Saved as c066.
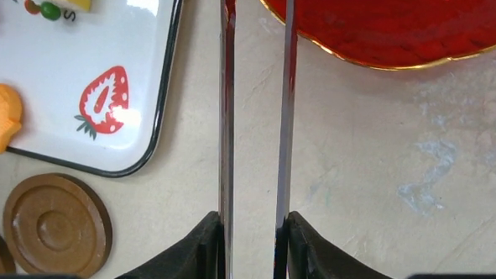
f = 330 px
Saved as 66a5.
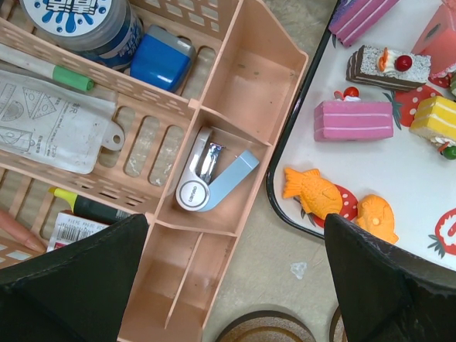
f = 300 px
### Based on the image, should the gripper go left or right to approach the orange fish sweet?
right

